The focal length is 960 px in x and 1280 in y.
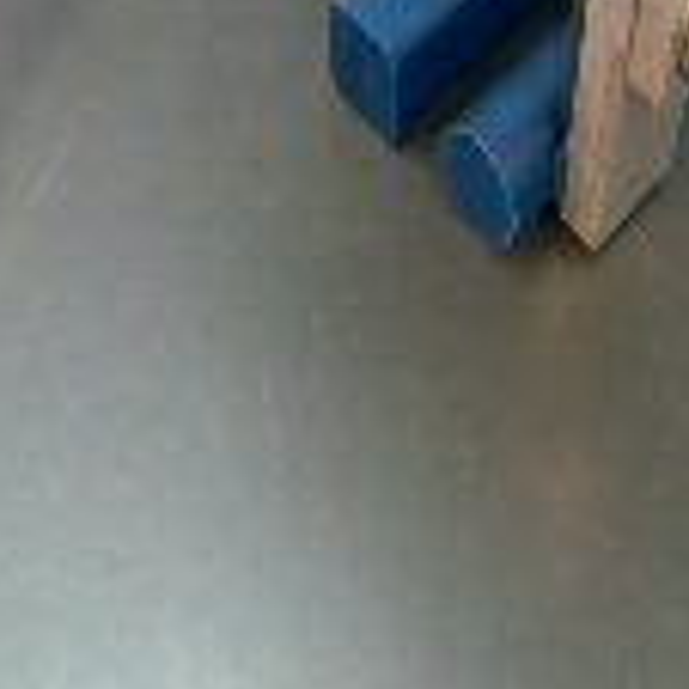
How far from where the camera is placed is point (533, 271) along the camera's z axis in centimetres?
13.5

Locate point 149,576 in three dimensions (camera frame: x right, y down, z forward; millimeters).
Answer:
(-23, 21, 119)

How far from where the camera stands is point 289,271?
13.7 cm

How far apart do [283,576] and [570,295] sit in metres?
0.05

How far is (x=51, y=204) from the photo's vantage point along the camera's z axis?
0.472 ft

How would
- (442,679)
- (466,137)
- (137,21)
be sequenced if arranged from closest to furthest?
(442,679)
(466,137)
(137,21)

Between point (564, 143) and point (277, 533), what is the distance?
0.185ft

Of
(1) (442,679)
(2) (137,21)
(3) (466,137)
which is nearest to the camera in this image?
(1) (442,679)

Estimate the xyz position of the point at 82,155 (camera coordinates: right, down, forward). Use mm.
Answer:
(-39, -22, 148)

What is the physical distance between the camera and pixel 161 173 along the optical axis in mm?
146

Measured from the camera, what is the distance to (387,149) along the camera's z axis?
14.6cm

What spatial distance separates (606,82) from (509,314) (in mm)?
28

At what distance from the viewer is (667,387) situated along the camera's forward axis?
0.415ft

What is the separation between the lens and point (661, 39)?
11.2 centimetres

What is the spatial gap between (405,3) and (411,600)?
68 millimetres

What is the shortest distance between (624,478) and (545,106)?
4.2cm

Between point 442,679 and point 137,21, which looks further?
point 137,21

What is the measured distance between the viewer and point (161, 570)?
12.0cm

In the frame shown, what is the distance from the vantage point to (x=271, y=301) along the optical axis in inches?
5.31

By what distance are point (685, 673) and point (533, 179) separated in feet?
0.18

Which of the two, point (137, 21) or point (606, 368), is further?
point (137, 21)

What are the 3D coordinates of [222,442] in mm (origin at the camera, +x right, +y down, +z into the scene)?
(-15, 9, 126)

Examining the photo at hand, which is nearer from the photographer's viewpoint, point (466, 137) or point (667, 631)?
point (667, 631)
